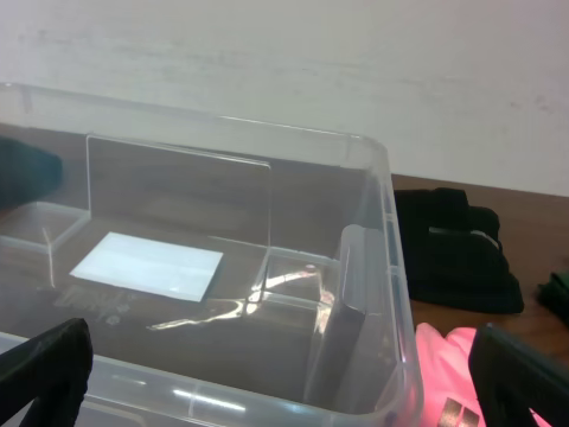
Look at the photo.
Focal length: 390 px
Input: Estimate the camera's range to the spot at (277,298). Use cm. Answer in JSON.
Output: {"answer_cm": 34.8}
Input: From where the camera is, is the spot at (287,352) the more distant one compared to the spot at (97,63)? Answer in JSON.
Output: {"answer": false}
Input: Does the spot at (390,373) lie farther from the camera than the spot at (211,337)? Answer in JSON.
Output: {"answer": false}
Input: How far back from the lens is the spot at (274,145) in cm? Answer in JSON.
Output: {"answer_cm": 36.8}
